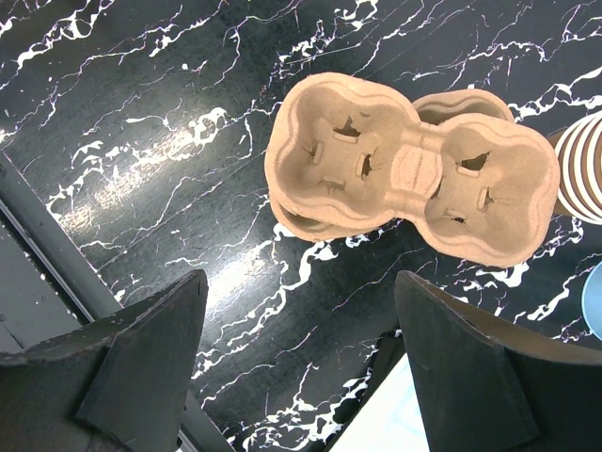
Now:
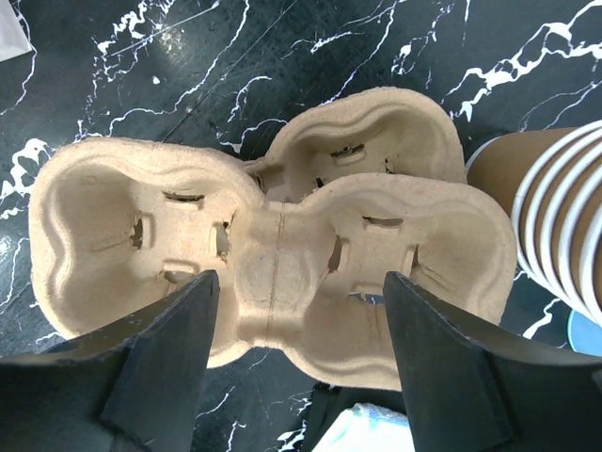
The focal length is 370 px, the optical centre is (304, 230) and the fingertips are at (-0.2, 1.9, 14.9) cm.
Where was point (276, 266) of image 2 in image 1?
[421, 160]
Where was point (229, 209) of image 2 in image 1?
[373, 146]
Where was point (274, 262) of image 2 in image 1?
[420, 157]
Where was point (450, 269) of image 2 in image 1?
[515, 192]
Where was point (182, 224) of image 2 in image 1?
[340, 152]
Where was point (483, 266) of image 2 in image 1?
[539, 183]
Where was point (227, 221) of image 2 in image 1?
[370, 153]
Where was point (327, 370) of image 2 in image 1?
[441, 241]
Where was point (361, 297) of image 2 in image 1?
[451, 216]
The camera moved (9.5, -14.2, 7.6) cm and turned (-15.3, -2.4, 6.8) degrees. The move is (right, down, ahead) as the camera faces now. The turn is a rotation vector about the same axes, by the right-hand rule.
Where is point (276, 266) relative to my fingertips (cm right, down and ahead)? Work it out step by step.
In image 1: (421, 160)
Lens distortion: small
Corrected for the turn = (421, 160) rotated by (15.3, 2.4, -6.8) degrees = (434, 31)
Parallax in y = 31 - 266 = -235 px
Pixels from centre = 31 - 230 = -199 px
Depth = (focal length * move down - pixels from centre * move ahead) / parallax = (370 * (-14.2) - (-199) * 7.6) / (-235) = (-5254 - (-1512.4)) / (-235) = -3741.6 / (-235) = 15.9 cm
Right of the camera = (x - centre x) * depth / focal length = (276 - 304) * 15.9 / 370 = -1.2 cm
Down from the camera = (y - centre y) * depth / focal length = (266 - 230) * 15.9 / 370 = 1.5 cm
From the fingertips = (right, down, depth) - fingertips = (-1.2, 1.5, 15.9) - (-0.2, 1.9, 14.9) = (-1.0, -0.4, 1.0) cm
Between the fingers? maybe
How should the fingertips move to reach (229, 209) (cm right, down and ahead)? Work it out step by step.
In image 1: (373, 146)
Lens distortion: small
Corrected for the turn = (373, 146) rotated by (15.3, 2.4, -6.8) degrees = (380, 21)
Parallax in y = 21 - 209 = -188 px
Pixels from centre = 21 - 230 = -209 px
Depth = (focal length * move down - pixels from centre * move ahead) / parallax = (370 * (-14.2) - (-209) * 7.6) / (-188) = (-5254 - (-1588.4)) / (-188) = -3665.6 / (-188) = 19.5 cm
Right of the camera = (x - centre x) * depth / focal length = (229 - 304) * 19.5 / 370 = -4.0 cm
Down from the camera = (y - centre y) * depth / focal length = (209 - 230) * 19.5 / 370 = -1.1 cm
From the fingertips = (right, down, depth) - fingertips = (-4.0, -1.1, 19.5) - (-0.2, 1.9, 14.9) = (-3.8, -3.0, 4.6) cm
Between the fingers? no
